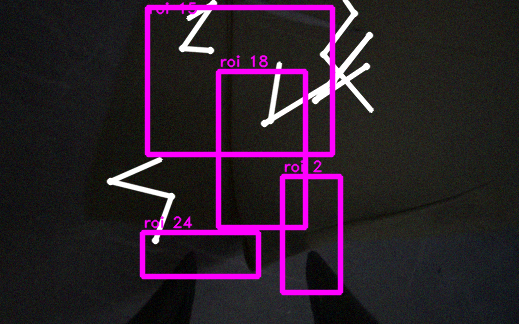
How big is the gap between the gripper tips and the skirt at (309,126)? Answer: The skirt at (309,126) lies roughly 7.7 centimetres from the fingertips.
